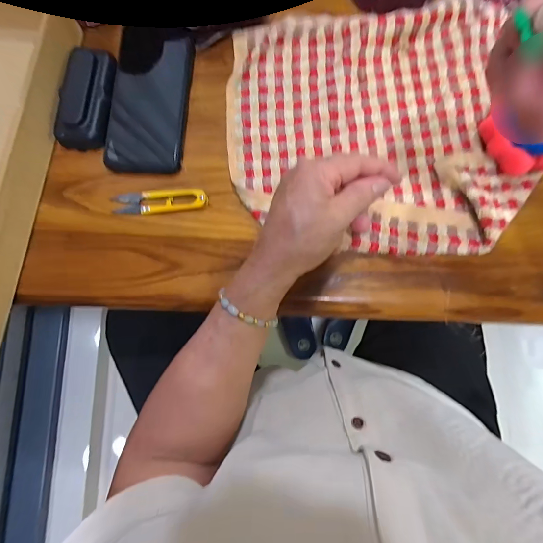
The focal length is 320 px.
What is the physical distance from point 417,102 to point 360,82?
2.45 inches

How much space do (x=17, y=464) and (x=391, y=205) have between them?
4.085 feet

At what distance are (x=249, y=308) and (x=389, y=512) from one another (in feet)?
0.50

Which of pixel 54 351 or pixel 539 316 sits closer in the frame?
pixel 539 316

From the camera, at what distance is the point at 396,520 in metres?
0.18

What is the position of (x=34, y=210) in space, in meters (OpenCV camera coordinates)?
(-0.243, -0.062, 0.330)

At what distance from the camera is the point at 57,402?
983mm

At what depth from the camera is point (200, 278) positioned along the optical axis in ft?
1.04

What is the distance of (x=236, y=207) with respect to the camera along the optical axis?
32.5 centimetres

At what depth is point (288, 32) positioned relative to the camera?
0.34 meters

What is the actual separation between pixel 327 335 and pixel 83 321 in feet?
2.65

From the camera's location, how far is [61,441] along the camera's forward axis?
3.270 feet

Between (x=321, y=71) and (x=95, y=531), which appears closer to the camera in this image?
(x=95, y=531)

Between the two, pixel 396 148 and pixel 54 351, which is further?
pixel 54 351

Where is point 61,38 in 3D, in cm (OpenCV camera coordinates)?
(-21.6, -24.0, 33.3)

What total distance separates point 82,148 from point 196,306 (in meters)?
0.21

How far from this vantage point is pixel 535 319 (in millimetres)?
298

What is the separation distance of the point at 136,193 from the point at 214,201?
8.1 cm

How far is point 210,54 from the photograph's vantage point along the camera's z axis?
356 mm

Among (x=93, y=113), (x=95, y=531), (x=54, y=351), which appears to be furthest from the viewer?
(x=54, y=351)

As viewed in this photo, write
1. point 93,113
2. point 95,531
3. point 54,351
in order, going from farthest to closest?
point 54,351
point 93,113
point 95,531

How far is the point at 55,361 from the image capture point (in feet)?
3.24

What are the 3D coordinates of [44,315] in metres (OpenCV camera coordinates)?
(-0.706, 0.137, 1.005)
